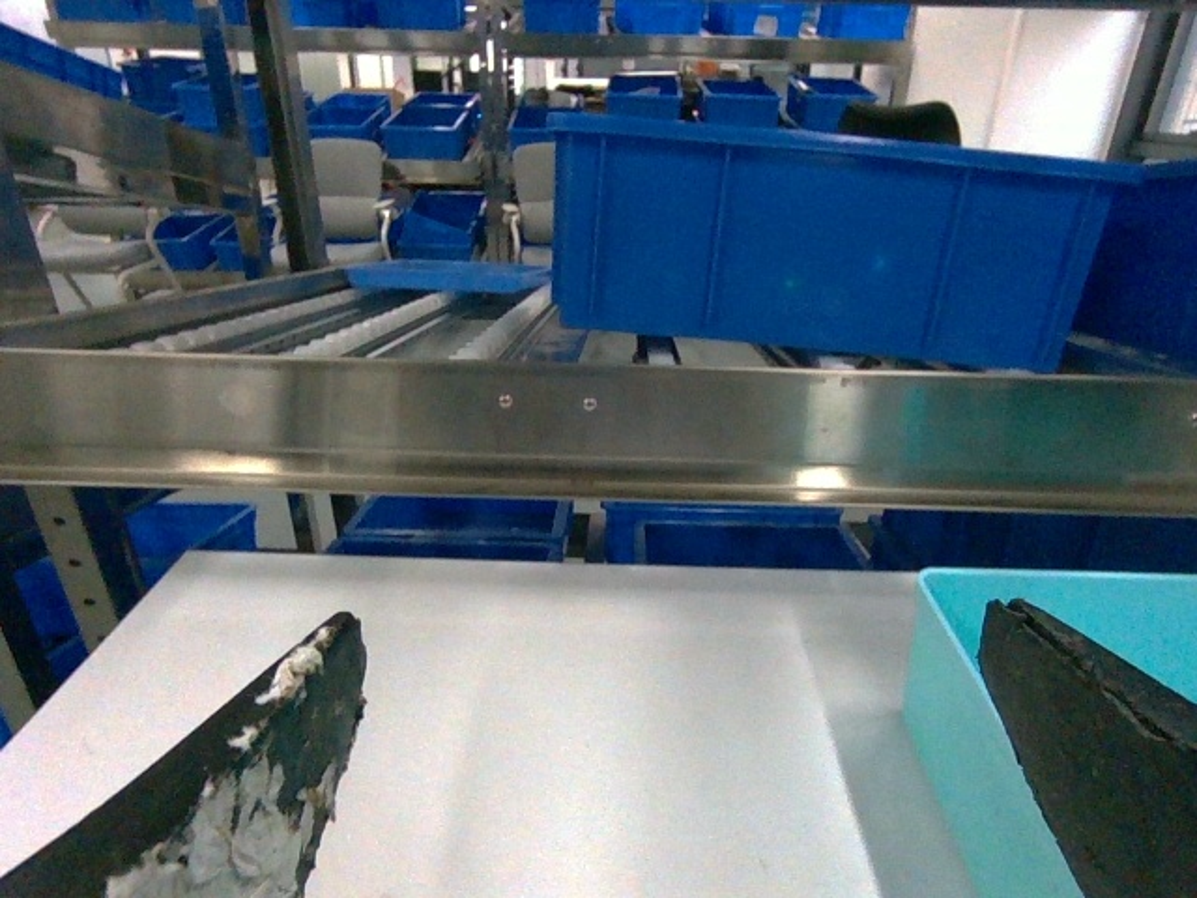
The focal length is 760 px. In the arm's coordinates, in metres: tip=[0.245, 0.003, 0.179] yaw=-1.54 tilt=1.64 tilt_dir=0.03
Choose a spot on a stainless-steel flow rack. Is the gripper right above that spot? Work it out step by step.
Stainless-steel flow rack: at (563, 421)
Where the gripper would land: below the image
Offset right in the image ~ -0.039 m
Offset up in the image ~ 0.379 m
Image right, in the arm's axes = (cos(yaw), sin(yaw)) = (cos(-1.54), sin(-1.54)) = (0.031, -1.000)
Image up, in the arm's axes = (-sin(yaw), cos(yaw)) = (1.000, 0.031)
Move = offset right * image right + offset up * image up = -0.039 * (0.031, -1.000) + 0.379 * (1.000, 0.031) = (0.378, 0.051) m
Target = tip + move = (0.245, 0.003) + (0.378, 0.051) = (0.623, 0.054) m
Distance to move = sqrt(0.378**2 + 0.051**2) = 0.381 m
Lined up (within 0.02 m)? 0.381 >= 0.02, so no
